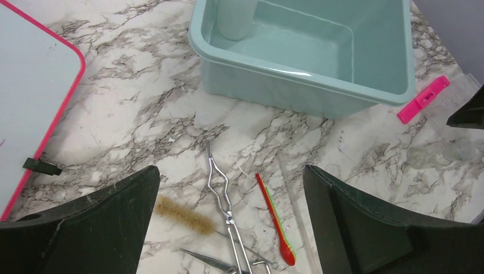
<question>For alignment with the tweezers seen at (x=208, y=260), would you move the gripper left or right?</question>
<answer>left</answer>
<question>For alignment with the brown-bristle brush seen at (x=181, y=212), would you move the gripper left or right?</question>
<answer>left</answer>
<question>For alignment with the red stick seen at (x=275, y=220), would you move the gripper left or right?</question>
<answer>right</answer>
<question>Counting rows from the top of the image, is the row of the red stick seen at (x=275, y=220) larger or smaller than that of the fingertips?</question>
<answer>larger</answer>
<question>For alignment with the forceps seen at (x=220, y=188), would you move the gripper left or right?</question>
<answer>left</answer>
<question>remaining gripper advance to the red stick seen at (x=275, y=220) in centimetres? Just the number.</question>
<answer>7</answer>
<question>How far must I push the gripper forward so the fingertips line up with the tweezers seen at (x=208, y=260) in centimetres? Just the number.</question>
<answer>1</answer>
